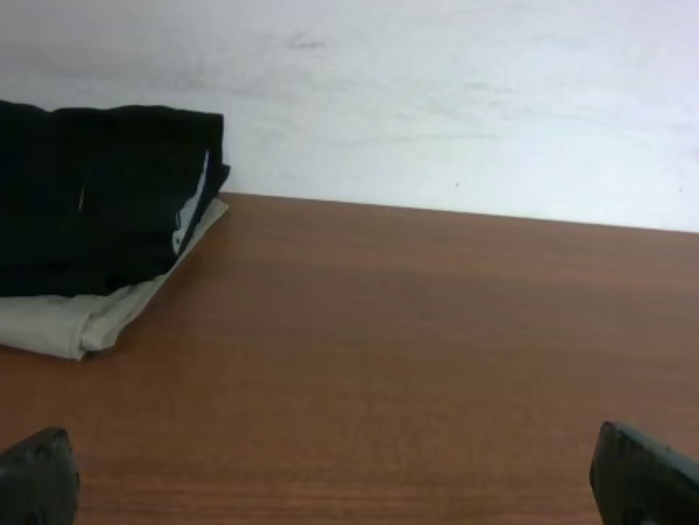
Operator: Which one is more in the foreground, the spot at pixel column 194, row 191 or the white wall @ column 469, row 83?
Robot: spot at pixel column 194, row 191
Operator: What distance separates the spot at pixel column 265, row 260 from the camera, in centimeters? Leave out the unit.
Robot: 50.0
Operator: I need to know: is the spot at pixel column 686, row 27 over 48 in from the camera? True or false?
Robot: False.
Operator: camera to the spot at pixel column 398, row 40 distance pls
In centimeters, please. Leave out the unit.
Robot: 55.1
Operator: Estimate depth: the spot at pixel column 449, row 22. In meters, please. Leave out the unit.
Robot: 0.544
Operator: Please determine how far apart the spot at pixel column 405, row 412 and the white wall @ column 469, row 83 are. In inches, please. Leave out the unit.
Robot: 14.9
